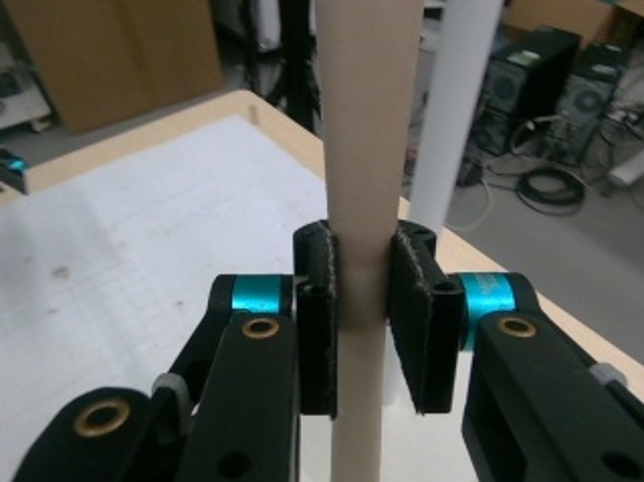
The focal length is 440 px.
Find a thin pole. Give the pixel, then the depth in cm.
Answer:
[457,111], 17.7 cm

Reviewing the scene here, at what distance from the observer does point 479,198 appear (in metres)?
1.543

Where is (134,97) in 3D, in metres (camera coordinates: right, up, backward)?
(-0.826, 0.630, -1.903)

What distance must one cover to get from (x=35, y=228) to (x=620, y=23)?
97.12 inches

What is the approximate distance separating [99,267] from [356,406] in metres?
0.459

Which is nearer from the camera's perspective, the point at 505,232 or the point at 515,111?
the point at 505,232

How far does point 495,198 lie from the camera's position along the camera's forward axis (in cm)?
154.1

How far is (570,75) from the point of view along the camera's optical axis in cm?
143.5

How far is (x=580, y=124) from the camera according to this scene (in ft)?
4.934

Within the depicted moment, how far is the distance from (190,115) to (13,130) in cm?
163.6

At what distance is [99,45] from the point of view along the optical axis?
1.709 metres

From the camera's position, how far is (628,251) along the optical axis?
1.362 m

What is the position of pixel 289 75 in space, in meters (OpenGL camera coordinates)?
(-0.112, 0.568, -1.502)

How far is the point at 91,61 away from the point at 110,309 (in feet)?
5.407

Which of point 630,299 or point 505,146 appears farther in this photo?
point 505,146

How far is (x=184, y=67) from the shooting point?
1.959 metres

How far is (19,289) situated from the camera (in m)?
0.482

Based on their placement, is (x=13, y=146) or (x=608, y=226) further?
(x=13, y=146)
